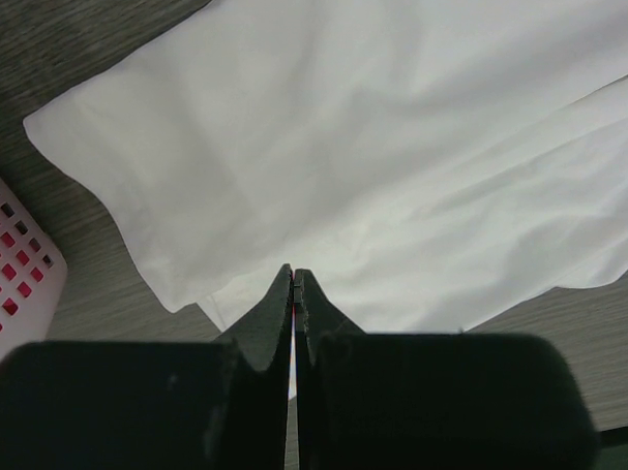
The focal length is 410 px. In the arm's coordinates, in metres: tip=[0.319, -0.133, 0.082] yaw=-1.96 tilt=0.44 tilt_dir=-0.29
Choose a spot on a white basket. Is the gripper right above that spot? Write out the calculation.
White basket: at (20, 269)
Where the gripper would land: (302, 207)
Error right in the image ~ -0.128 m
Error up in the image ~ -0.017 m
Image right, in the arm's axes = (cos(yaw), sin(yaw)) = (cos(-1.96), sin(-1.96)) = (-0.379, -0.925)
Image up, in the arm's axes = (-sin(yaw), cos(yaw)) = (0.925, -0.379)
Move = error right * image right + error up * image up = -0.128 * (-0.379, -0.925) + (-0.017) * (0.925, -0.379) = (0.033, 0.125) m
New position = tip + move = (0.319, -0.133) + (0.033, 0.125) = (0.352, -0.008) m
Distance to move = sqrt(0.033**2 + 0.125**2) = 0.129 m
Lined up (within 0.02 m)? 0.129 >= 0.02, so no
